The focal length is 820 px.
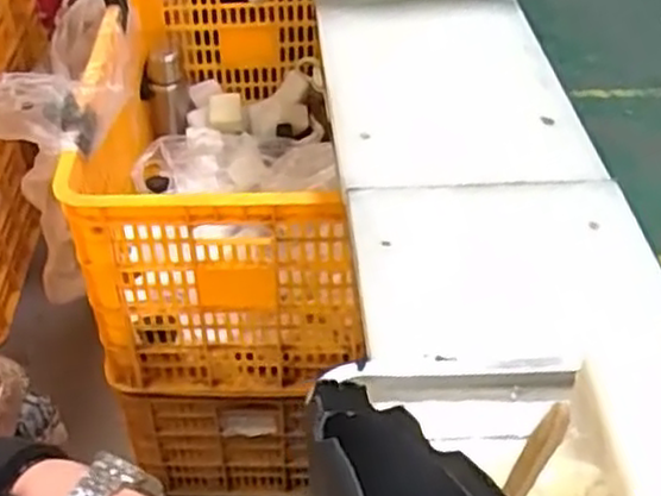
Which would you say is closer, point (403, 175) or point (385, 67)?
point (403, 175)

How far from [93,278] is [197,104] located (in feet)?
1.724

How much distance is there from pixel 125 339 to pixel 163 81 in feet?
1.628

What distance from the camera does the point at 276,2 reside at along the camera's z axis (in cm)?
137.2

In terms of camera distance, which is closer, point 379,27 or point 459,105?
point 459,105

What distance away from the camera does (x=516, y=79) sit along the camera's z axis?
35.60 inches

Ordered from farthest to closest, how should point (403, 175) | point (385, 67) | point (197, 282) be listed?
1. point (197, 282)
2. point (385, 67)
3. point (403, 175)

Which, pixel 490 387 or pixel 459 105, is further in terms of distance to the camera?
pixel 459 105

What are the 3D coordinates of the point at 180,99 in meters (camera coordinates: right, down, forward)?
(-0.265, -0.261, 1.409)

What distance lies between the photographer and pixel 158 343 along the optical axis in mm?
1129

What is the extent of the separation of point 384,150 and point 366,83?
0.111 meters

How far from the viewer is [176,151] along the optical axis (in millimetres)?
1334

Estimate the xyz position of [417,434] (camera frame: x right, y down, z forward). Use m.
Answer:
(0.025, 0.056, 0.262)

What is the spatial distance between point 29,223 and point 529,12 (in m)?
1.179

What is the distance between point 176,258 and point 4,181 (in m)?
0.787

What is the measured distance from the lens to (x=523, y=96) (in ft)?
2.904

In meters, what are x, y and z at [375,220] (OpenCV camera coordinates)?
(0.038, -0.027, 0.778)

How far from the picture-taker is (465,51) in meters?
0.936

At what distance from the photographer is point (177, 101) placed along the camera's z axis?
1.412 metres

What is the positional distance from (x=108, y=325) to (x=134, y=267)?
13.2 cm

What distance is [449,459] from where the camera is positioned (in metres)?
0.258

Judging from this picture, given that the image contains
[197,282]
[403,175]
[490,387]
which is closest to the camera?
[490,387]

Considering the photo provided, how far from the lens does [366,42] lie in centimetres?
97.1
